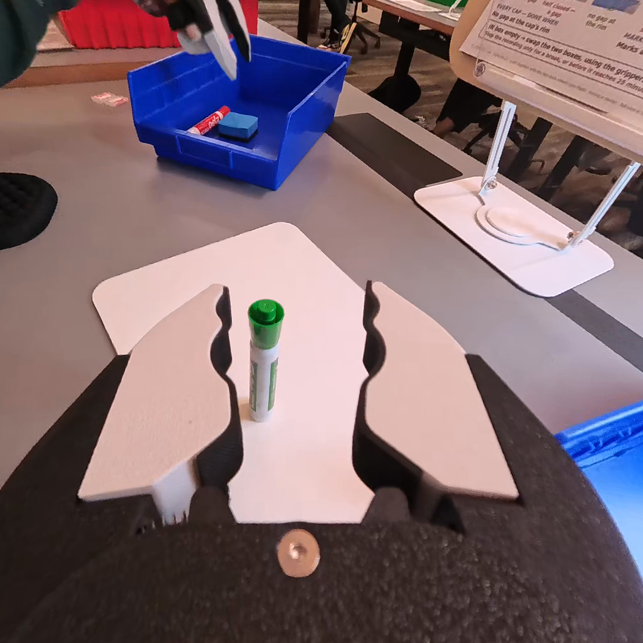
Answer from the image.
Does the white whiteboard @ x=198, y=275 fall at a range of less than 16 cm from the camera? (Y/N)
N
Work out which of the eraser @ x=238, y=127 and the green marker @ x=264, y=356 is closer to the camera. Reply in plain English.
In this photo, of the eraser @ x=238, y=127 and the green marker @ x=264, y=356, the one closer to the camera is the green marker.
Give me the depth of the point at x=73, y=393. Reply in plain English.
The depth of the point at x=73, y=393 is 25.1 cm.
